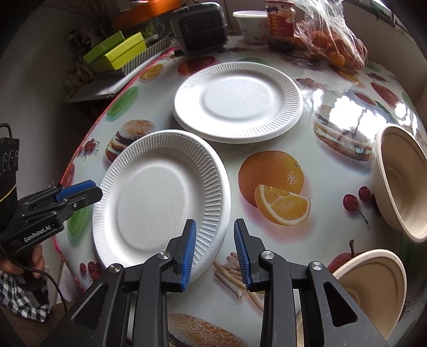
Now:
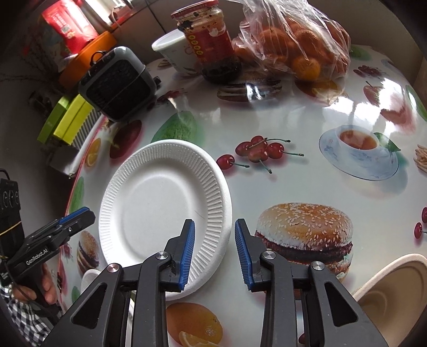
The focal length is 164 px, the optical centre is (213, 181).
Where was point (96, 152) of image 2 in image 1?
[158, 71]
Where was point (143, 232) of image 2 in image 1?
[227, 104]
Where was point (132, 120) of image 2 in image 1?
[203, 55]
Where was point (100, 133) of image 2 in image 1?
[161, 61]
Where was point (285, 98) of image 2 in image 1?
[321, 69]
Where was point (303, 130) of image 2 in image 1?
[334, 84]
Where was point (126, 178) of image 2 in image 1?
[210, 75]
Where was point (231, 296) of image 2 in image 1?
[306, 145]
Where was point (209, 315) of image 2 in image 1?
[290, 161]
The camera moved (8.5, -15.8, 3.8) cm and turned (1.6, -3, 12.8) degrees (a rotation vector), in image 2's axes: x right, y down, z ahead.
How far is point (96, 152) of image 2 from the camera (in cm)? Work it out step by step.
Match in image 1: (158, 71)
Lens distortion: too large to triangulate
Depth ~ 29.0 cm
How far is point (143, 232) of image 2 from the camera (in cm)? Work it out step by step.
Match in image 1: (227, 104)
Lens distortion: too large to triangulate
Depth ~ 16.5 cm
